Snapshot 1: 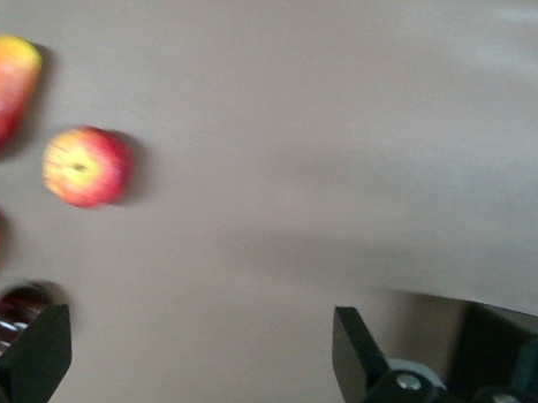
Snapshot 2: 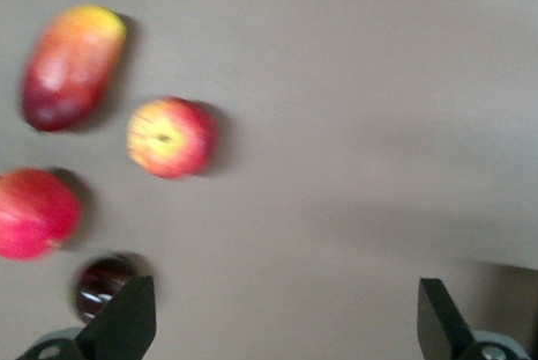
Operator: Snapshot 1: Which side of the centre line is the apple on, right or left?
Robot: Left.
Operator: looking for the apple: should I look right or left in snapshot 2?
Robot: Left.
